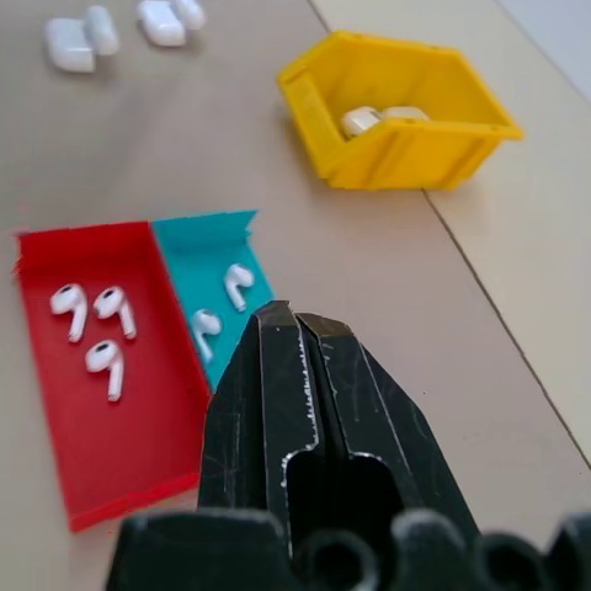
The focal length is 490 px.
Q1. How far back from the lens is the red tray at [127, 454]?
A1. About 0.238 metres.

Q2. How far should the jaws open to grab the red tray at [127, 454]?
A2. About 0.079 metres.

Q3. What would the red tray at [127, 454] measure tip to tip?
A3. About 0.148 metres.

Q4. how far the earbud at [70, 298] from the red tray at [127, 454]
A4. About 0.090 metres.

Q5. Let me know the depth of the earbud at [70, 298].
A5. About 0.267 metres.

